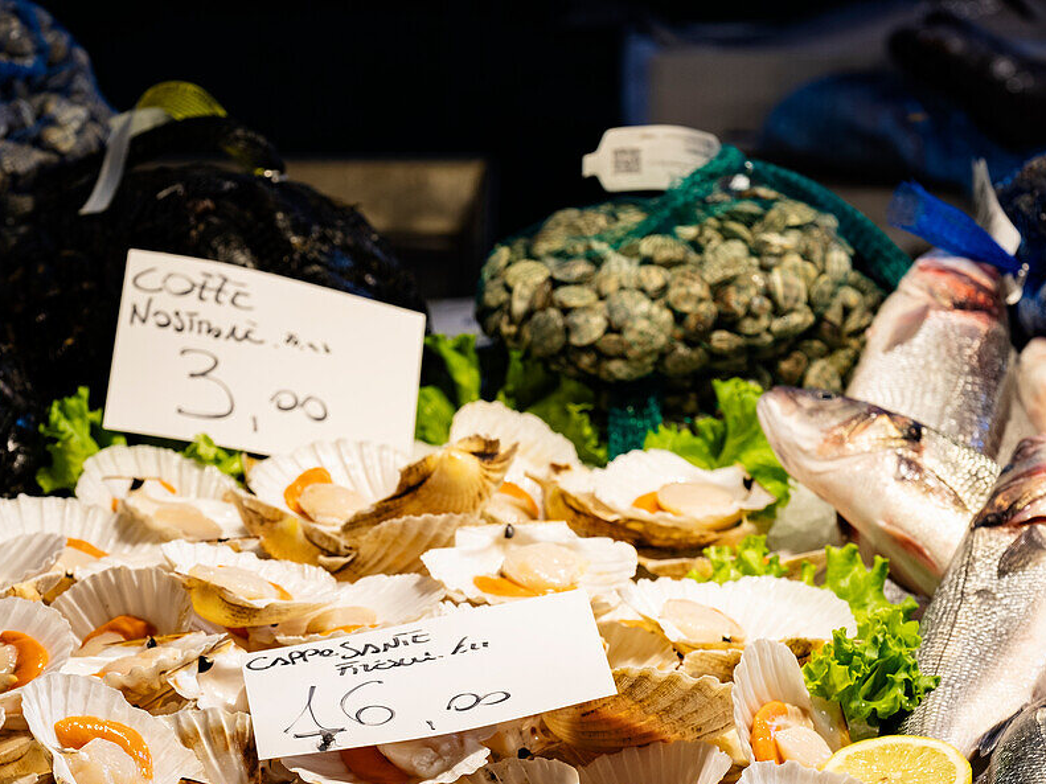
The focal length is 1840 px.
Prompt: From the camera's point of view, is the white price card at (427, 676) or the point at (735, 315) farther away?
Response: The point at (735, 315).

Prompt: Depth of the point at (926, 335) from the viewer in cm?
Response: Approximately 117.6 cm.

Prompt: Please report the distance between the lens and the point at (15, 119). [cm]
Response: Approximately 121.5 cm.

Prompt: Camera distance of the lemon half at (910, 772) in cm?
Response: Approximately 84.1 cm.

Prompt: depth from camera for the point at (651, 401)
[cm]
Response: Approximately 122.1 cm.

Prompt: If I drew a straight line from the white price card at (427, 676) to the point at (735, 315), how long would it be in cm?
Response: Approximately 46.2 cm.

